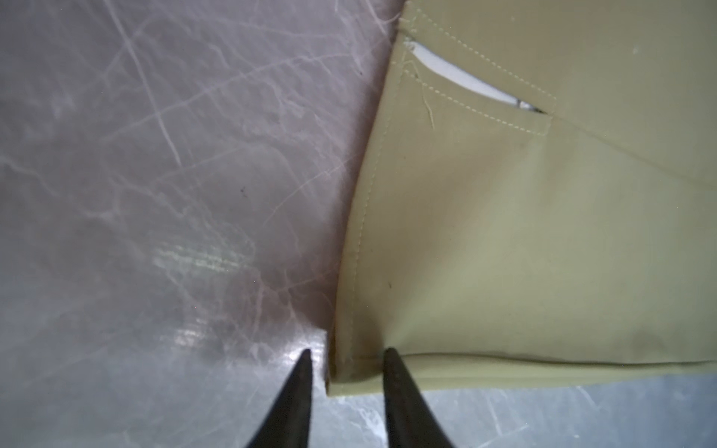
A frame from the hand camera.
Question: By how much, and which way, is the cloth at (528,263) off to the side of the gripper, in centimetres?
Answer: That's 8.9 cm to the right.

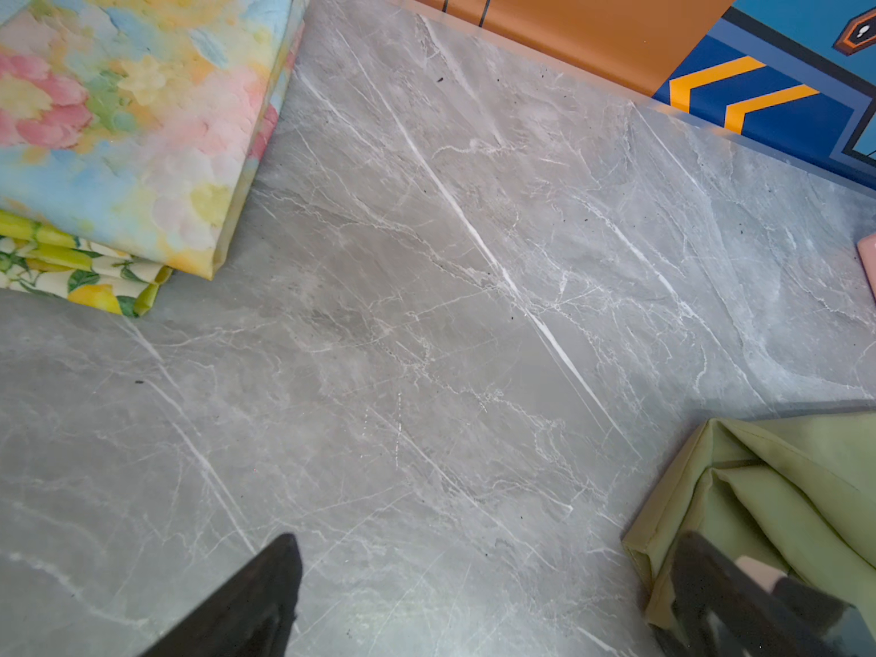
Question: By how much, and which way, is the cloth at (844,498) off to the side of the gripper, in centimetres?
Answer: That's 27.9 cm to the right.

